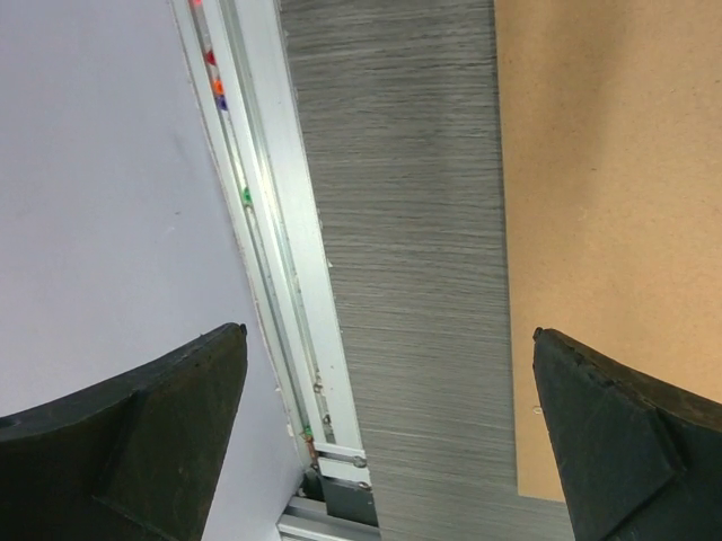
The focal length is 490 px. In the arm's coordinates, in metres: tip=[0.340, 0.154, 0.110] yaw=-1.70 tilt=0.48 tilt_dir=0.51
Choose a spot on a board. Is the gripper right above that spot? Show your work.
Board: pixel (697, 224)
Where the gripper would land: (449, 221)
Offset right in the picture ≈ 0.100 m
Offset up in the picture ≈ 0.011 m
Picture right, in the arm's axes = (cos(yaw), sin(yaw)) = (cos(-1.70), sin(-1.70)) = (-0.129, -0.992)
Picture up, in the arm's axes = (-sin(yaw), cos(yaw)) = (0.992, -0.129)
Move = offset right · picture right + offset up · picture up = 0.100 · (-0.129, -0.992) + 0.011 · (0.992, -0.129) = (-0.002, -0.101) m
Target = tip + move = (0.340, 0.154) + (-0.002, -0.101) = (0.338, 0.053) m
Length of the move = √((-0.002)² + (-0.101)²) = 0.101 m
Lined up (within 0.02 m)? 0.101 ≥ 0.02, so no
